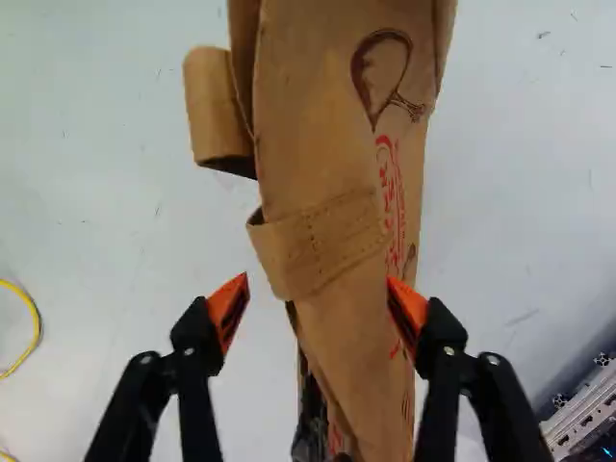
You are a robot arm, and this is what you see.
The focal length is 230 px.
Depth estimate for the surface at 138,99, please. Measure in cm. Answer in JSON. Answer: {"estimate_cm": 33}
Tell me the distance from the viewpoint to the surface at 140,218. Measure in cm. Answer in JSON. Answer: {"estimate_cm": 38}
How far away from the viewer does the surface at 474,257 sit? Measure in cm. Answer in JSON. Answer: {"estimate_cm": 34}
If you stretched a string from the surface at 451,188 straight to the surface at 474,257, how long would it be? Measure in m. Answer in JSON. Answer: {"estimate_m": 0.11}
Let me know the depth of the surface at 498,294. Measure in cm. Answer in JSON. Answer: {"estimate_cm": 35}
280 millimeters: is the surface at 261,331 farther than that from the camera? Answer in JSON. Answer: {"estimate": true}
